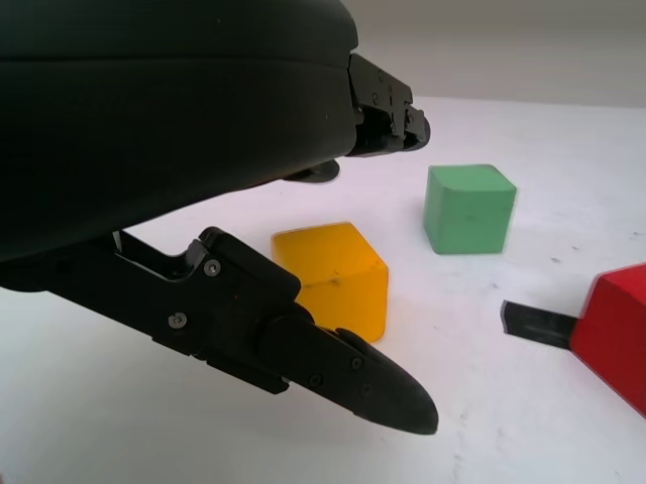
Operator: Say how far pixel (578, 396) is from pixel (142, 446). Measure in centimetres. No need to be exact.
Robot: 20 cm.
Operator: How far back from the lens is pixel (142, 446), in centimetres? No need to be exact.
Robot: 17 cm.
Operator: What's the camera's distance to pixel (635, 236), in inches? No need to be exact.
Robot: 11 in.
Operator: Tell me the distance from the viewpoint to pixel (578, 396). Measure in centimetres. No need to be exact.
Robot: 18 cm.
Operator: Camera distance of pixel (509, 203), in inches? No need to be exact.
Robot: 10 in.
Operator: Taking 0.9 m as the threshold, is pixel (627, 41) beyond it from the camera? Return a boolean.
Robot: False
